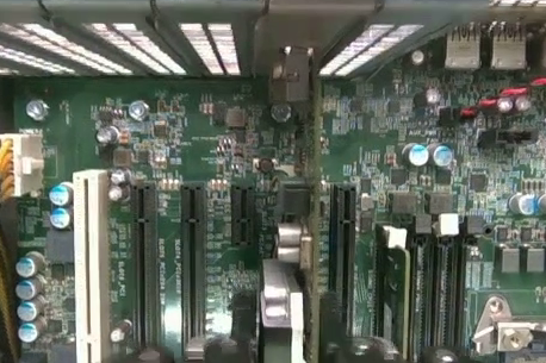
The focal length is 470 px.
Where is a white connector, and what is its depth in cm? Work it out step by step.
Pixel: (28, 144)
Opposite edges: (14, 133), (14, 196)
Apparent size = 196 − 133 = 63 px
Real size ≈ 2.3 cm
Depth = focal length × real size ÷ apparent size = 470 × 2.3 ÷ 63 = 17.2 cm
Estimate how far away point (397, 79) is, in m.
0.194
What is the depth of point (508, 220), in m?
0.198
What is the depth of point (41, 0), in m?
0.085
